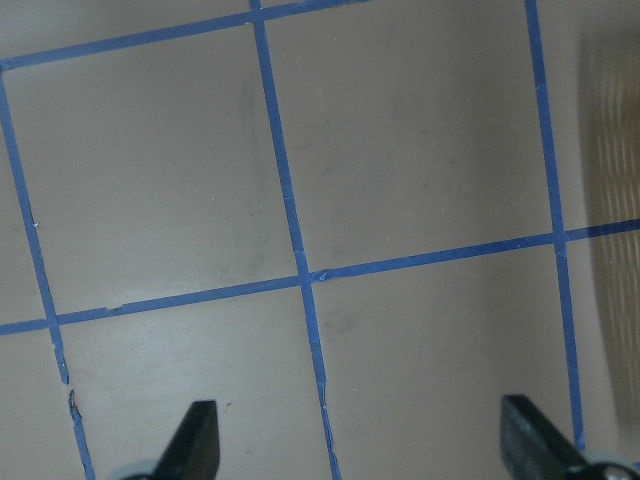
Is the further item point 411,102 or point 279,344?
point 279,344

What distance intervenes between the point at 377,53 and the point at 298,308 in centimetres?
24.3

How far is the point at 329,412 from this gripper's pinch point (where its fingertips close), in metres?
0.312

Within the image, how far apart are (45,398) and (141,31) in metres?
0.362

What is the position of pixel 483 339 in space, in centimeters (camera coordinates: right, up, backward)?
(15.0, -9.8, -44.0)

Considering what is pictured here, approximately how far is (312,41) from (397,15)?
0.255 feet

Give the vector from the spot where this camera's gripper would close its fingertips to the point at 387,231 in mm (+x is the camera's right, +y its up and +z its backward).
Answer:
(46, 65, -269)

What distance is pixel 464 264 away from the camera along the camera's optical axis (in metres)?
0.431

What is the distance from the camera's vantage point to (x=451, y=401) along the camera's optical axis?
0.448 m

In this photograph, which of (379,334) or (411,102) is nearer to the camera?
(411,102)

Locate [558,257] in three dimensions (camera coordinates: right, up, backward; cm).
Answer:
(21.6, -1.9, -42.9)

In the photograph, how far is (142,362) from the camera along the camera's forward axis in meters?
0.446

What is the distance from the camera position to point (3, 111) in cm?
41.8

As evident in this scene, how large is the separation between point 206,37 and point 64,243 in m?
0.231

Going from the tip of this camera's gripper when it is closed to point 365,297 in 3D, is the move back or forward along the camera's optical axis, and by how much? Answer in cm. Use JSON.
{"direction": "forward", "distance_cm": 27.6}

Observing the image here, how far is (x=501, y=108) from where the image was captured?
413 millimetres

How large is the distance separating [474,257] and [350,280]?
117 millimetres

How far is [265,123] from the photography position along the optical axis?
1.369 feet

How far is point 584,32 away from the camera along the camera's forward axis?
0.404m

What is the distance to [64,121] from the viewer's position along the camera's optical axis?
1.374ft

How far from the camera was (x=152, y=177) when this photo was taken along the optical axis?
42.4 centimetres

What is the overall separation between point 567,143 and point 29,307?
52.5cm

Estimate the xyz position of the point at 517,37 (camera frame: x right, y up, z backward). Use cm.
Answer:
(16.8, 17.5, -40.5)

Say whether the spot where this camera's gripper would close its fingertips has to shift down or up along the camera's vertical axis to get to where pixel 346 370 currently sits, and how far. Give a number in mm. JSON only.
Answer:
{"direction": "down", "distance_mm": 69}

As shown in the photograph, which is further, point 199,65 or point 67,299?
point 67,299
